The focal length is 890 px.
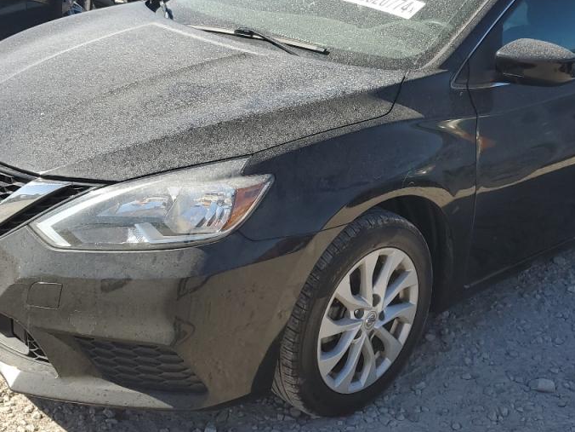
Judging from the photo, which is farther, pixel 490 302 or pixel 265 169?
pixel 490 302

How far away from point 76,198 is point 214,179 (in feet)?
1.33

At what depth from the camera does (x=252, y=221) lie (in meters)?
2.66

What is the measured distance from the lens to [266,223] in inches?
105

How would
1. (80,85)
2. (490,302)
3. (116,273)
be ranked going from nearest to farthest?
(116,273) → (80,85) → (490,302)

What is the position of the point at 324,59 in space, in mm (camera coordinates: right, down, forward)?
(140, -597, 3358)

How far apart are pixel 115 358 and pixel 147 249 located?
0.37 m

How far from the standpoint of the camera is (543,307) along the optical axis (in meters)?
4.18

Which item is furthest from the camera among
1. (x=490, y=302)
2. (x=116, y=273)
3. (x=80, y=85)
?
(x=490, y=302)

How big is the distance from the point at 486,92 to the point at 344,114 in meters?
0.67

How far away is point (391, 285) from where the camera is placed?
3172mm

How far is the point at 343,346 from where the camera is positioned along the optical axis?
3.07 m

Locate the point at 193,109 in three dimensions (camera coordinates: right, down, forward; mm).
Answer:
(-310, -353, 2963)

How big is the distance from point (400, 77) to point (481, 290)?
40.3 inches

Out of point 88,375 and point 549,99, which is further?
point 549,99

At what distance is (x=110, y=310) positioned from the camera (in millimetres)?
2651

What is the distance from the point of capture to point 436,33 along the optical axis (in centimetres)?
337

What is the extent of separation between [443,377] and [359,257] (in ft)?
2.92

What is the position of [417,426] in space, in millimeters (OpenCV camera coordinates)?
(470, 756, 3242)

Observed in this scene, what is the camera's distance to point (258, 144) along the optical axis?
2.78 meters

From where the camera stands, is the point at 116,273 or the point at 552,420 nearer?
the point at 116,273

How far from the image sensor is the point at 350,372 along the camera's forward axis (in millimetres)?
3136

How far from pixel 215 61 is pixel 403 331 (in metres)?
1.23
